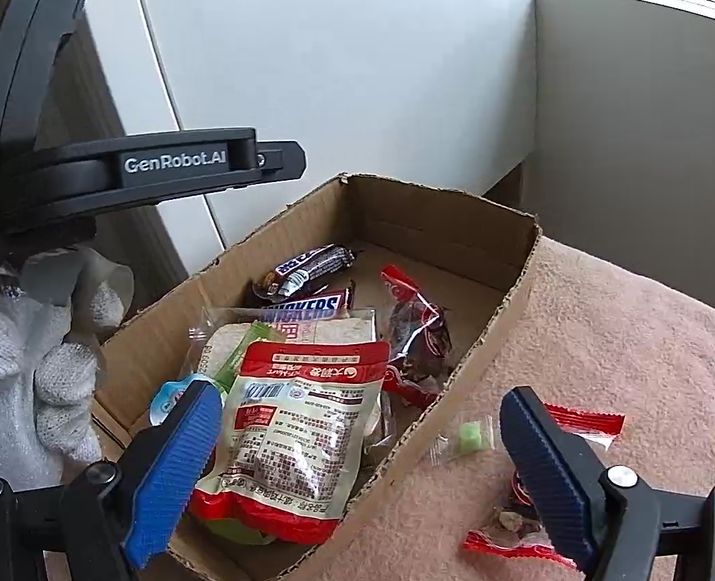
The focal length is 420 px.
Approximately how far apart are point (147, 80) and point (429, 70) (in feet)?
1.046

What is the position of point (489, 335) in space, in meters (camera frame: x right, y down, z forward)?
(0.061, 0.021, 0.189)

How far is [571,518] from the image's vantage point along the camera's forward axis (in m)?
0.067

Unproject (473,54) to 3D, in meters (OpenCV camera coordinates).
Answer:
(0.150, -0.304, 0.468)

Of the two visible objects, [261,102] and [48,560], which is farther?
[261,102]

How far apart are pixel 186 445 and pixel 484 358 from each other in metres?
0.160

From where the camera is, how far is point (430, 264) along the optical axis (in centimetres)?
31.5

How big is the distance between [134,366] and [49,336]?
0.122 m

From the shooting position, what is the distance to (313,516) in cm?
13.9

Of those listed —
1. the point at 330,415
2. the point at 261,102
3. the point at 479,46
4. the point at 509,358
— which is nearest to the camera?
the point at 330,415

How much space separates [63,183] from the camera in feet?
0.282

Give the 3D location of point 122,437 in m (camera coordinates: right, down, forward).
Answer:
(-0.142, 0.090, 0.215)

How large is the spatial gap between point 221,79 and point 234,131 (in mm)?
182

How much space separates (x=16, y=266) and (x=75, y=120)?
0.274 m

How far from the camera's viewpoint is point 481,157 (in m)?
0.579

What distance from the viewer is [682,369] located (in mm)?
207

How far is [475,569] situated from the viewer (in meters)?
0.156

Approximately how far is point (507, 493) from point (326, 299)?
15.8 cm

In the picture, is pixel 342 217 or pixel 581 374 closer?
pixel 581 374

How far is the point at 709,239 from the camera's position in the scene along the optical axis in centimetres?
53.8

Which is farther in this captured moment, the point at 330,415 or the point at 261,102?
the point at 261,102

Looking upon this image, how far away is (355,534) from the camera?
168 mm

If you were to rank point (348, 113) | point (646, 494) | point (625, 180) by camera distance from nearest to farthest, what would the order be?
1. point (646, 494)
2. point (348, 113)
3. point (625, 180)
